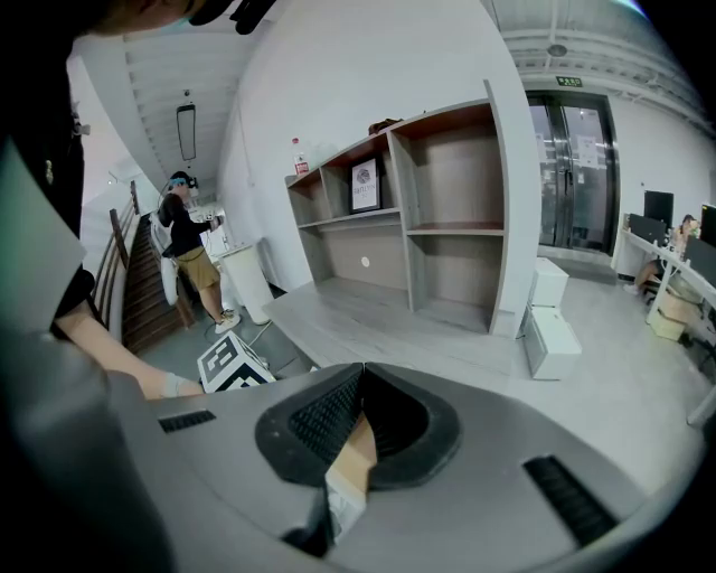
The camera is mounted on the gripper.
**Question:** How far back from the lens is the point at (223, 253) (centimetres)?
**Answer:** Estimated at 119.3cm.

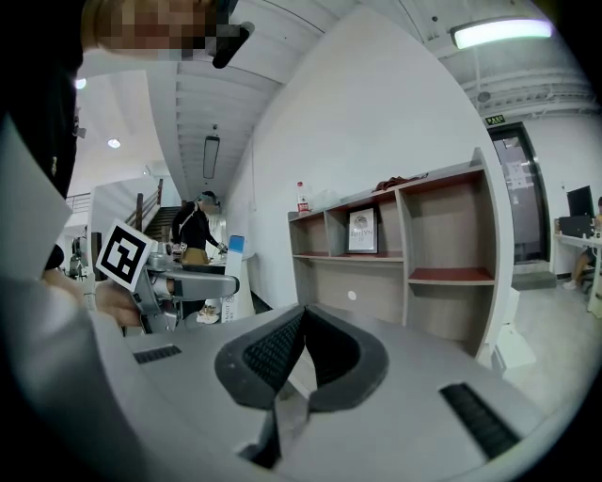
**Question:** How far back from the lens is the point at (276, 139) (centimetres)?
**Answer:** Estimated at 122.7cm.

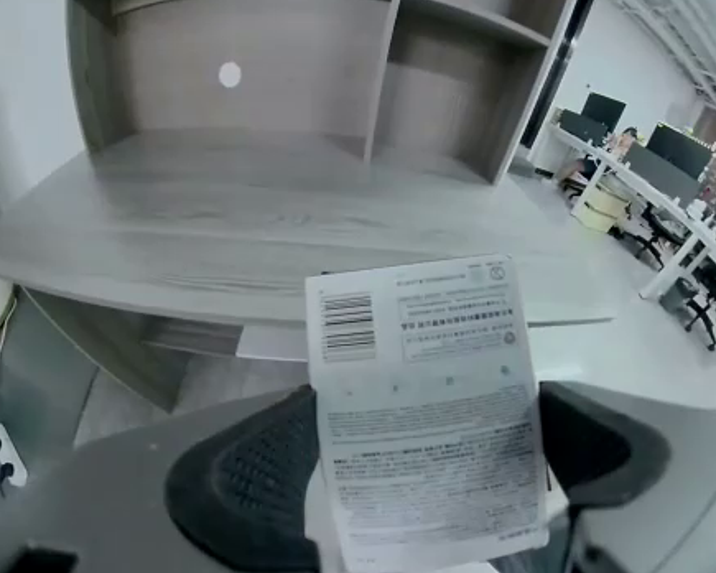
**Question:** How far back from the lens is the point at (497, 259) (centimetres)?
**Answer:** Estimated at 8.1cm.

